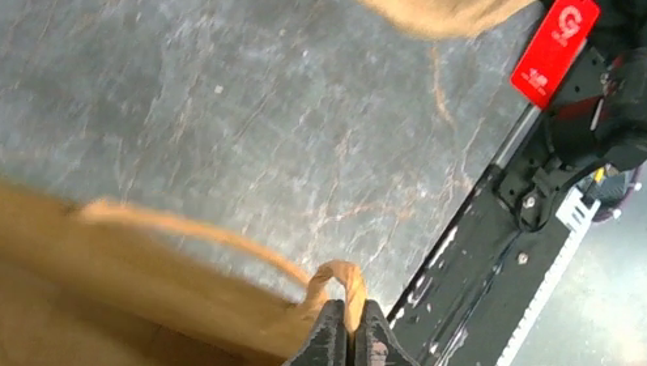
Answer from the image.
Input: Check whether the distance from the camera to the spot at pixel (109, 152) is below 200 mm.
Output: nope
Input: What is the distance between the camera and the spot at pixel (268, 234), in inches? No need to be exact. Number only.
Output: 18
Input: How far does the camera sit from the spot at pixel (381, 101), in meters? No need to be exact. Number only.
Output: 0.50
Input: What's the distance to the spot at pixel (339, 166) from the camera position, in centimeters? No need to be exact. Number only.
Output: 48
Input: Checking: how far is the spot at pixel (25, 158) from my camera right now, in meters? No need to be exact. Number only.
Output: 0.39
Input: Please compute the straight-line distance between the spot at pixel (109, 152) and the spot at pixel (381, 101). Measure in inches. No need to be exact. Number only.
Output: 9
